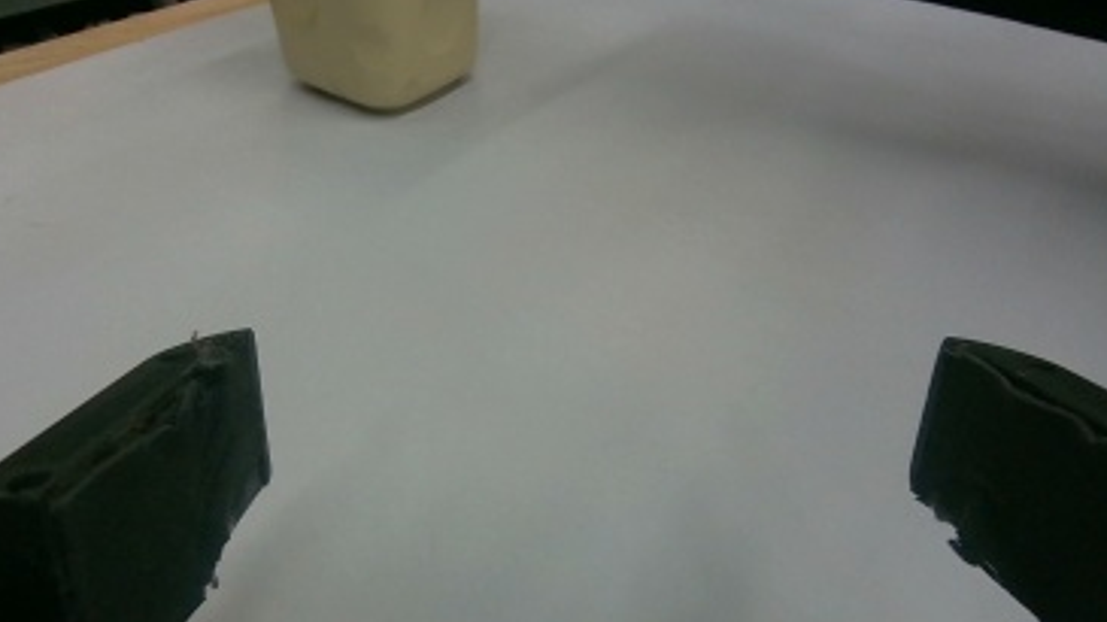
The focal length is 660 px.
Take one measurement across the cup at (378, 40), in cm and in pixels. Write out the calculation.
True size ~ 9.8 cm
Opposite edges: (280, 40), (477, 40)
Apparent size = 477 - 280 = 197 px
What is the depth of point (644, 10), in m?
0.449
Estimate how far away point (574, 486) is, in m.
0.178
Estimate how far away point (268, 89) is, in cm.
34.5
